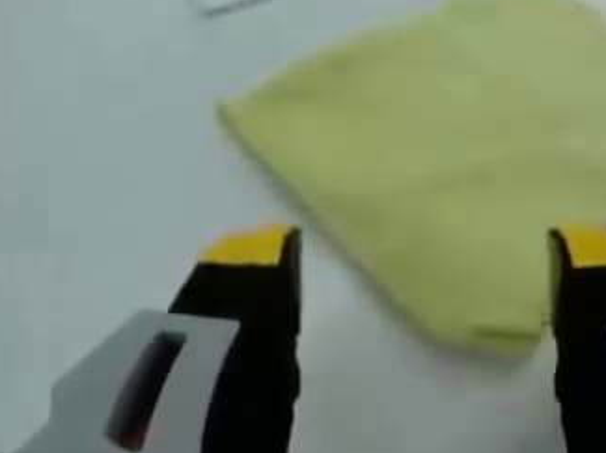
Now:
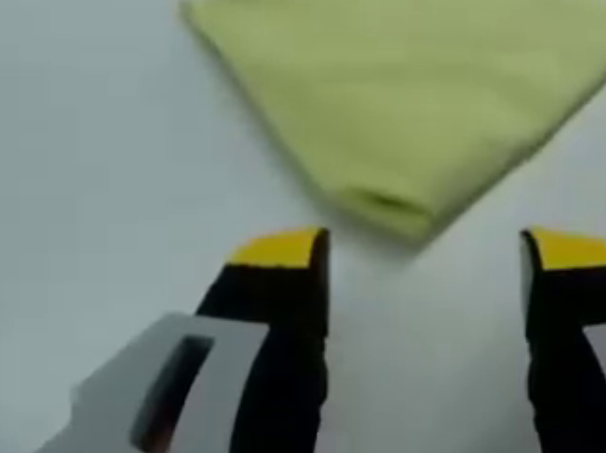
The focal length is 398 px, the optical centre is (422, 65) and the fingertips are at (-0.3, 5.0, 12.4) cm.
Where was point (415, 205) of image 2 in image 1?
[522, 333]
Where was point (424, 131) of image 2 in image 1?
[506, 241]
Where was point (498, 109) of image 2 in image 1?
[568, 197]
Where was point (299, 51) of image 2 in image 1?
[359, 164]
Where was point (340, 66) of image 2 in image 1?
[406, 178]
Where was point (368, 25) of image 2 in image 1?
[421, 119]
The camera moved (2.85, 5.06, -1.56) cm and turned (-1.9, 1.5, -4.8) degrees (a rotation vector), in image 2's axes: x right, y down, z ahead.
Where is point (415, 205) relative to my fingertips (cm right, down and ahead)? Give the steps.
Same point in image 1: (522, 333)
Lens distortion: too large to triangulate
Depth ~ 15.7 cm
Right of the camera ~ -0.3 cm
Down from the camera ~ 5.8 cm
From the fingertips = (right, down, depth) - fingertips = (-0.3, 5.8, 15.7) - (-0.3, 5.0, 12.4) = (0.0, 0.8, 3.3) cm
Is that point where the fingertips would close? no
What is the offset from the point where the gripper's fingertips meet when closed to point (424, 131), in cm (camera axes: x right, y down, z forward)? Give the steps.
Same point in image 1: (506, 241)
Lens distortion: too large to triangulate
Depth ~ 20.0 cm
Right of the camera = (x - centre x) * depth / focal length = (424 - 422) * 20.0 / 398 = 0.1 cm
Down from the camera = (y - centre y) * depth / focal length = (131 - 65) * 20.0 / 398 = 3.3 cm
From the fingertips = (right, down, depth) - fingertips = (0.1, 3.3, 20.0) - (-0.3, 5.0, 12.4) = (0.4, -1.7, 7.6) cm
Is that point where the fingertips would close? no
